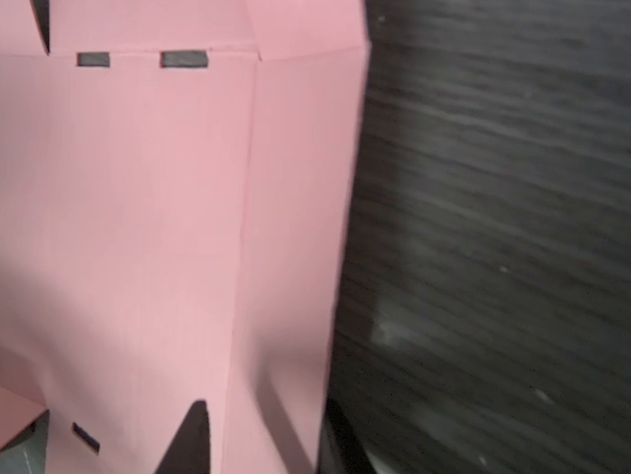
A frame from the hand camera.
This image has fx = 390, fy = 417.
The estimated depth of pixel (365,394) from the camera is 0.103 meters.
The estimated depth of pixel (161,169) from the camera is 0.107 meters.
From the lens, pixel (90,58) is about 0.115 meters away.
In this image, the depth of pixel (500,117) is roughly 0.080 meters.
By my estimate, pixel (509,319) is 0.087 meters from the camera.
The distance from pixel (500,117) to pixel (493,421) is 0.059 meters.
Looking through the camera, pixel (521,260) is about 0.084 meters away.
